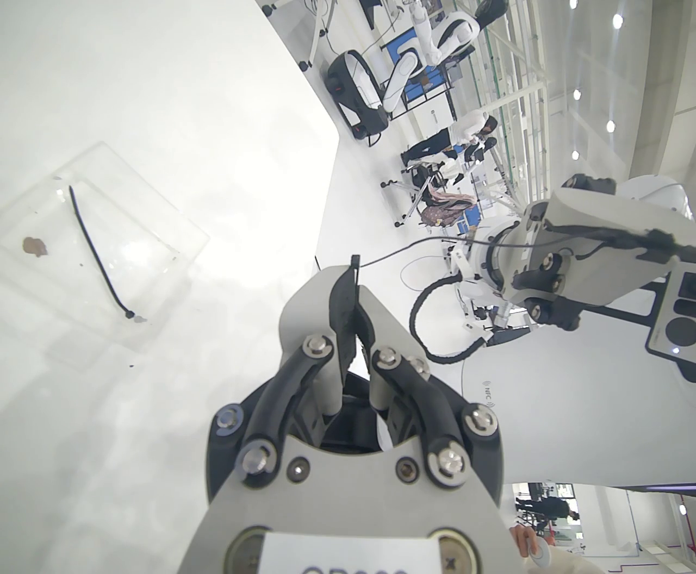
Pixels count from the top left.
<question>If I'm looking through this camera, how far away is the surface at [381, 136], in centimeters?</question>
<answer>346 centimeters</answer>
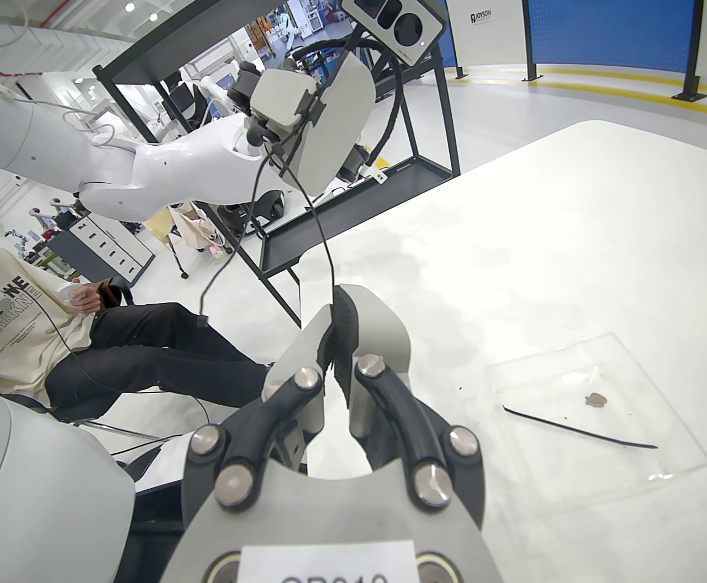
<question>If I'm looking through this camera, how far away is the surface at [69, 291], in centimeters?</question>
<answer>77 centimeters</answer>
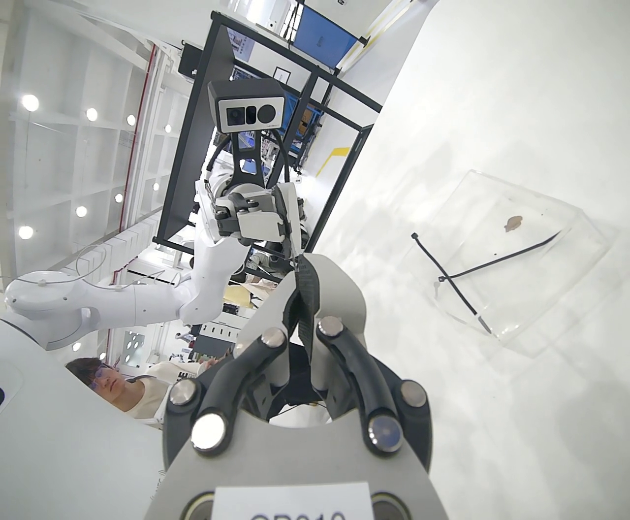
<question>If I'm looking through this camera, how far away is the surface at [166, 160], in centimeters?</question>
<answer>386 centimeters</answer>
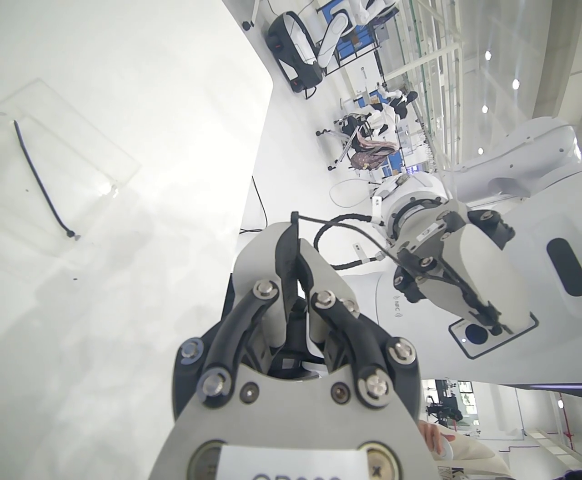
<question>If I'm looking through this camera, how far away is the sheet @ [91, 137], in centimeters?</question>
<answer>20 centimeters</answer>
